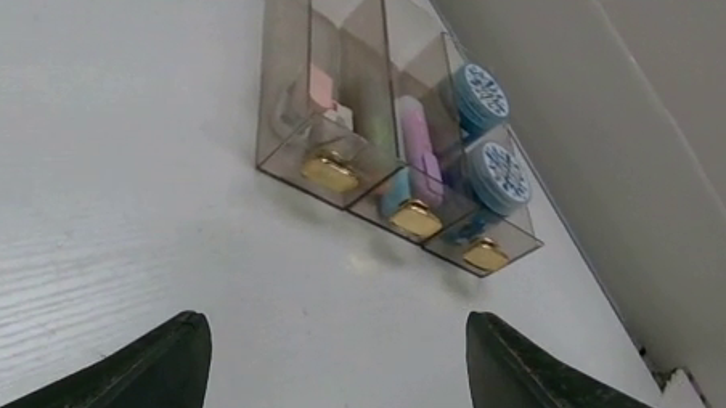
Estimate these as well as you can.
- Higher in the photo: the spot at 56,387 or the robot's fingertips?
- The robot's fingertips are higher in the photo.
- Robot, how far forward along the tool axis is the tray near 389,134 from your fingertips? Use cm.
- It's 27.5 cm.
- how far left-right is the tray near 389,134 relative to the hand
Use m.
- Approximately 0.028 m right.
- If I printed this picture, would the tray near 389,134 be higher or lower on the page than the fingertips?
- The tray near 389,134 is higher in the picture.
